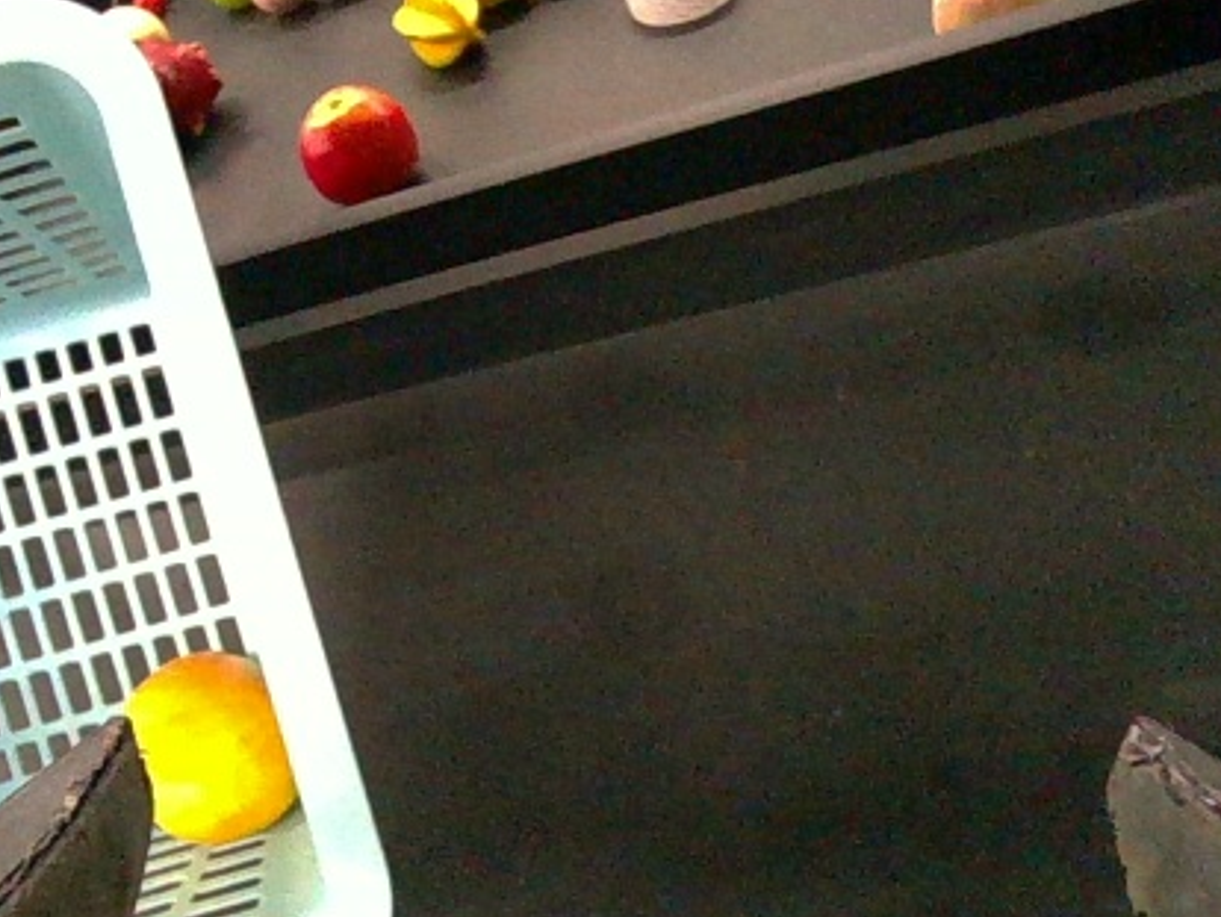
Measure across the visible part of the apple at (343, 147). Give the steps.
Physical size ≈ 9.6 cm
Edges: (301, 163), (411, 122)
Size in pixels = √((411 - 301)² + (163 - 122)²) = 117 px
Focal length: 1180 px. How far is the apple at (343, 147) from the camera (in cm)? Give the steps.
Depth = focal length × physical size / size in pixels = 1180 × 9.6 / 117 = 96.8 cm
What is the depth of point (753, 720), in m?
0.56
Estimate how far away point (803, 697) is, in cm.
56.0
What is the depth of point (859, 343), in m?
0.68
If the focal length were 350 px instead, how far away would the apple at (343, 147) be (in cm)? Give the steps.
Depth = focal length × physical size / size in pixels = 350 × 9.6 / 117 = 28.7 cm
